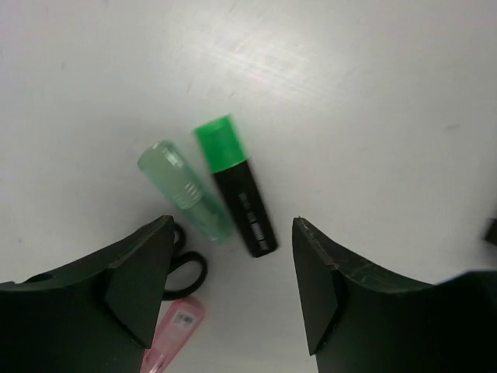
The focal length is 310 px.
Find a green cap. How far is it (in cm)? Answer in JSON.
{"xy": [220, 143], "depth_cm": 20.4}
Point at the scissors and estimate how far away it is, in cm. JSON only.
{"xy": [178, 259], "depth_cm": 23.1}
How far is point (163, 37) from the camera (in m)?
0.201
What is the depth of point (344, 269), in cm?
8.3
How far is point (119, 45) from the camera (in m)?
0.200
